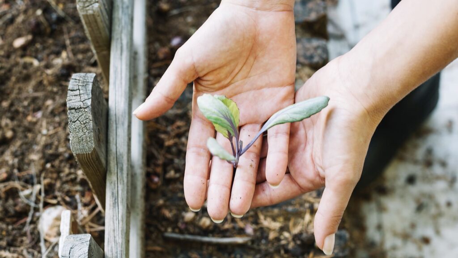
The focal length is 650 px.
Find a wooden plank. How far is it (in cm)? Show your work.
Position in the image: (89, 130)
Opposite edges: (81, 73), (102, 209)
Span in pixels = √((102 - 81)² + (209 - 73)²) = 138 px
Physical span ≈ 11.9 cm
Depth = focal length · physical span / span in pixels = 650 · 11.9 / 138 = 56.1 cm
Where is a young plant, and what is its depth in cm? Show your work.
Position in the image: (231, 122)
Opposite edges: (214, 127), (326, 105)
Span in pixels = √((326 - 214)² + (127 - 105)²) = 114 px
Physical span ≈ 9.6 cm
Depth = focal length · physical span / span in pixels = 650 · 9.6 / 114 = 54.7 cm
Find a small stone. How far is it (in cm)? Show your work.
Position in the image: (51, 222)
Opposite edges: (48, 240), (53, 206)
Span in pixels = √((53 - 48)² + (240 - 206)²) = 34 px
Physical span ≈ 3.6 cm
Depth = focal length · physical span / span in pixels = 650 · 3.6 / 34 = 68.8 cm
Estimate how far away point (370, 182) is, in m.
0.835
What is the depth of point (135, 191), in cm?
65.3
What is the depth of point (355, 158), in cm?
55.5
